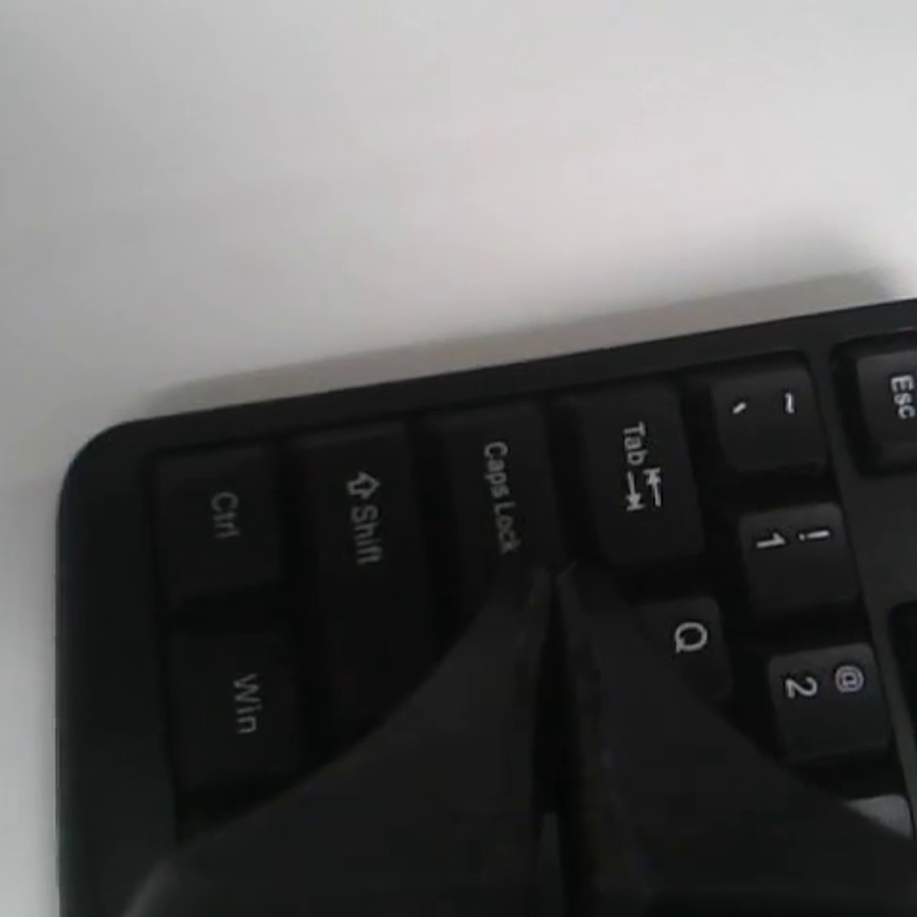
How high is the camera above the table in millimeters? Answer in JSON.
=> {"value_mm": 153}
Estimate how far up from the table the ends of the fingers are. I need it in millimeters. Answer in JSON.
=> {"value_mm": 29}
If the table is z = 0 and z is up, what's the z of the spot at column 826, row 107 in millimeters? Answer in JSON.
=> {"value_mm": 0}
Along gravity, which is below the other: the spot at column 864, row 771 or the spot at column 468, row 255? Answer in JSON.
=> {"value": "spot at column 468, row 255"}
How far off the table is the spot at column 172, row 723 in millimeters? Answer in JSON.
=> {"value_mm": 17}
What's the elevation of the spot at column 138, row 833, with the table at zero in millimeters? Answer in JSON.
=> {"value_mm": 16}
